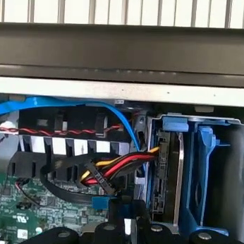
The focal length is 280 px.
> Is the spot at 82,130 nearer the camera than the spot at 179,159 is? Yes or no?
no
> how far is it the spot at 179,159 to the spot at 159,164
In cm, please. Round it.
2
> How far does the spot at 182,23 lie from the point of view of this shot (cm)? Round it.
35
